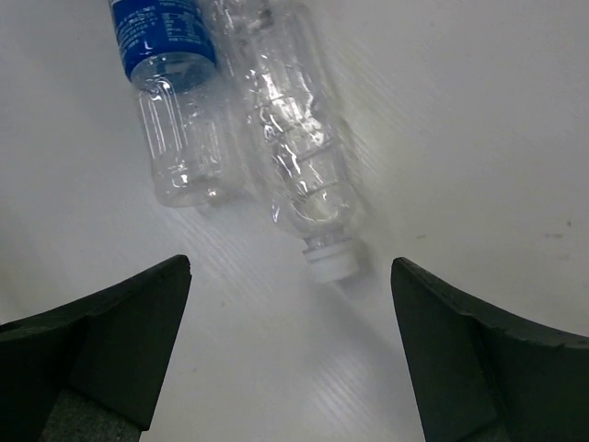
What is the forward (approach-axis) distance from the jaw tips to the blue label at pixel (152, 27)?
Answer:
0.165m
Please report the distance between the fingertips and the blue-labelled bottle at pixel (167, 50).
Answer:
0.178m
Is the blue label at pixel (152, 27) to your left, gripper-wise?
Answer:
Yes
